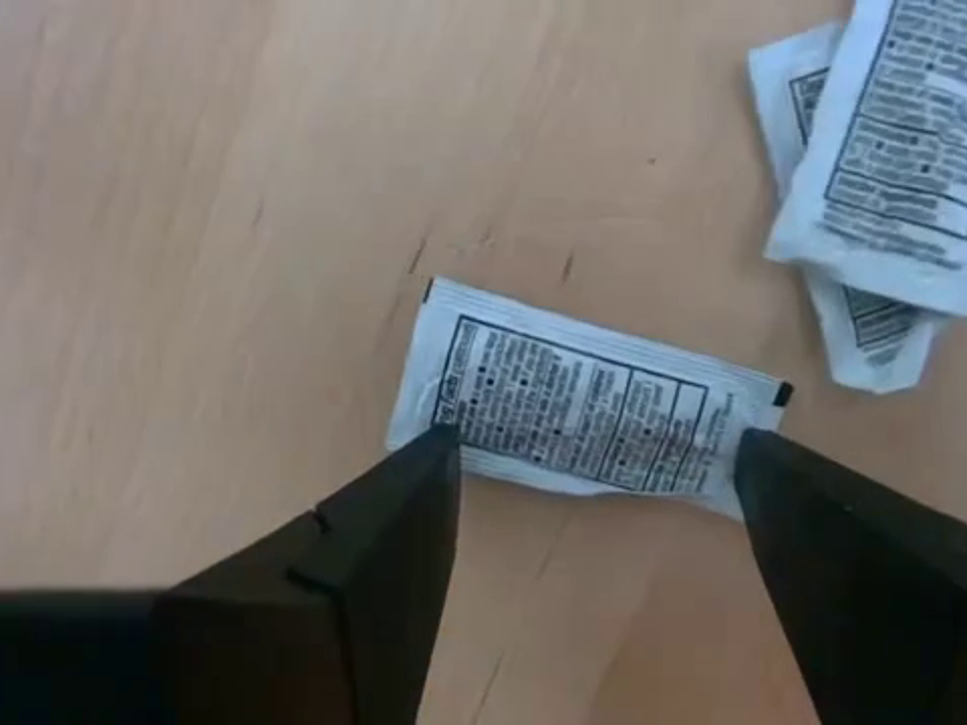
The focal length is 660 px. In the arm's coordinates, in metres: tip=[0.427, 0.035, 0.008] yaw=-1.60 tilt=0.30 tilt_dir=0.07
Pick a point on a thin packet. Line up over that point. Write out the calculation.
Thin packet: pixel (595, 411)
Where the gripper would land: (595, 472)
Gap right in the picture ≈ 0.000 m
Gap up in the picture ≈ 0.010 m
Picture right, in the arm's axes = (cos(yaw), sin(yaw)) = (cos(-1.60), sin(-1.60)) = (-0.029, -1.000)
Picture up, in the arm's axes = (-sin(yaw), cos(yaw)) = (1.000, -0.029)
Move = gap right × picture right + gap up × picture up = 0.000 × (-0.029, -1.000) + 0.010 × (1.000, -0.029) = (0.010, 0.000) m
Target = tip + move = (0.427, 0.035) + (0.010, 0.000) = (0.437, 0.035) m
Length of the move = √(0.010² + 0.000²) = 0.010 m
Lined up already (within 0.02 m)? 0.010 < 0.02, so yes
